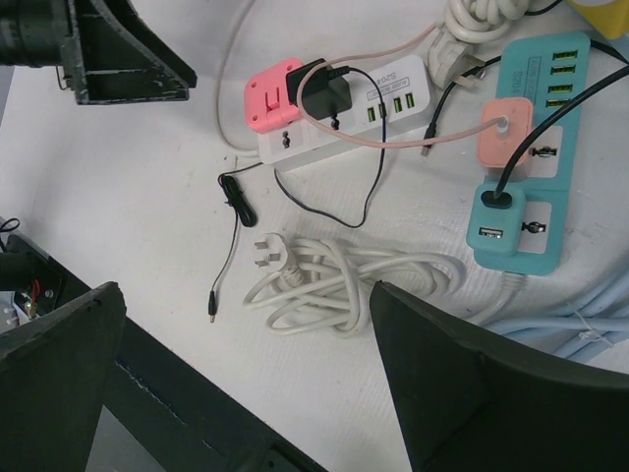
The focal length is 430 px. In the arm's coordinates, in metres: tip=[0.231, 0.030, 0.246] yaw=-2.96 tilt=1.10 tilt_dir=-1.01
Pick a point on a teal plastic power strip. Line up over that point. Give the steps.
Teal plastic power strip: at (544, 59)
Spot straight below the gripper: (422, 285)
Offset right in the picture ~ 0.091 m
Offset up in the picture ~ 0.147 m
Picture right, in the arm's axes = (cos(yaw), sin(yaw)) = (cos(-2.96), sin(-2.96)) = (-0.984, -0.181)
Picture up, in the arm's axes = (-sin(yaw), cos(yaw)) = (0.181, -0.984)
Move = offset right * picture right + offset up * picture up = 0.091 * (-0.984, -0.181) + 0.147 * (0.181, -0.984) = (-0.063, -0.161) m
Goal = tip + move = (0.231, 0.030) + (-0.063, -0.161) = (0.168, -0.131) m
Distance to move = sqrt((-0.063)**2 + (-0.161)**2) = 0.173 m
Lined up before moving (within 0.02 m)? 0.173 >= 0.02, so no
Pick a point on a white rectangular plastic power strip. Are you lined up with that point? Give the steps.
White rectangular plastic power strip: at (293, 147)
Spot straight below the gripper: (422, 285)
Offset right in the picture ~ -0.100 m
Offset up in the picture ~ 0.124 m
Picture right, in the arm's axes = (cos(yaw), sin(yaw)) = (cos(-2.96), sin(-2.96)) = (-0.984, -0.181)
Picture up, in the arm's axes = (-sin(yaw), cos(yaw)) = (0.181, -0.984)
Move = offset right * picture right + offset up * picture up = -0.100 * (-0.984, -0.181) + 0.124 * (0.181, -0.984) = (0.121, -0.104) m
Goal = tip + move = (0.231, 0.030) + (0.121, -0.104) = (0.352, -0.074) m
Distance to move = sqrt(0.121**2 + (-0.104)**2) = 0.160 m
Lined up (within 0.02 m)? 0.160 >= 0.02, so no
